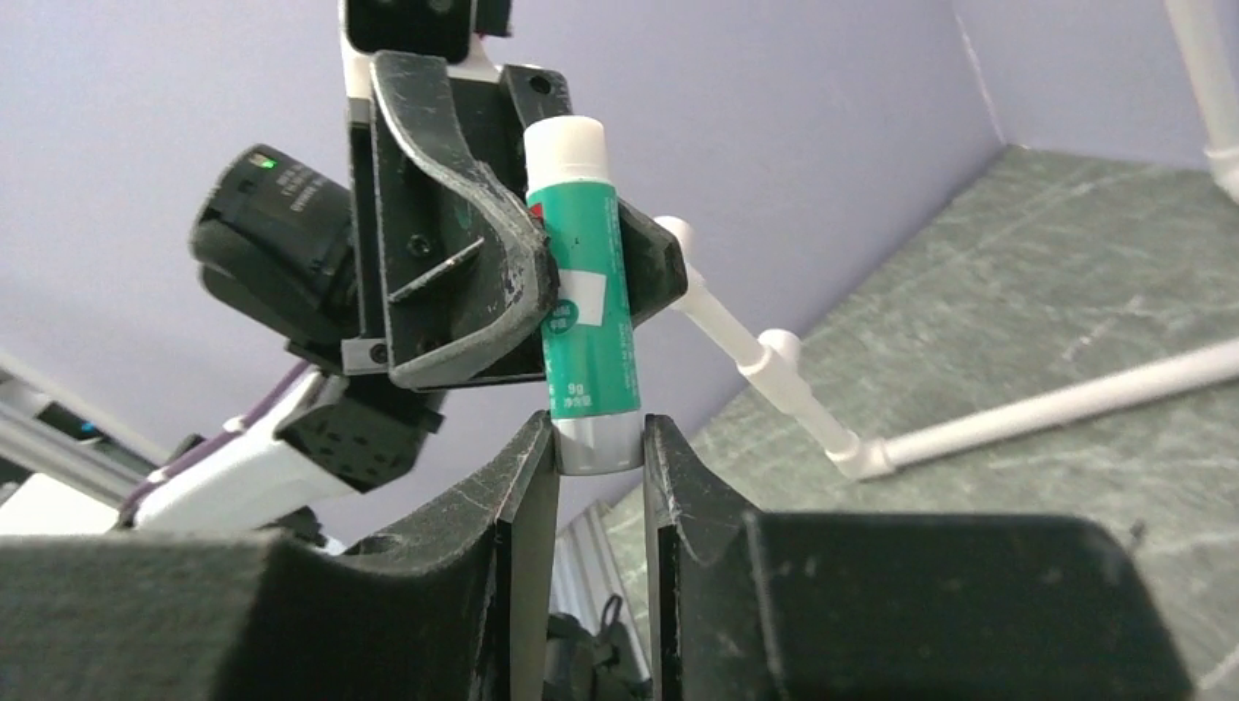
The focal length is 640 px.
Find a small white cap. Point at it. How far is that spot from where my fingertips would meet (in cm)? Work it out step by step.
Where the fingertips would meet: at (606, 427), depth: about 14.9 cm
Small white cap: at (566, 139), depth: about 13.3 cm
Forward = object depth - fingertip depth = 13.3 - 14.9 = -1.6 cm
Right of the fingertips: about -0.8 cm
Down from the fingertips: about -6.2 cm
Distance = sqrt(forward^2 + right^2 + down^2) = sqrt((-1.6)^2 + (-0.8)^2 + (-6.2)^2) = 6.5 cm
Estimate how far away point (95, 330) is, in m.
0.658
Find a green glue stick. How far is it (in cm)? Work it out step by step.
Position in the image: (586, 327)
Opposite edges: (562, 117), (602, 473)
Apparent span = sqrt((602 - 562)^2 + (473 - 117)^2) = 358 px
Real span: about 7.5 cm
Distance = focal length * real span / apparent span = 640 * 7.5 / 358 = 13.4 cm
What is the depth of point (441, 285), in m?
0.171
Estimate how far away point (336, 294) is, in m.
0.268
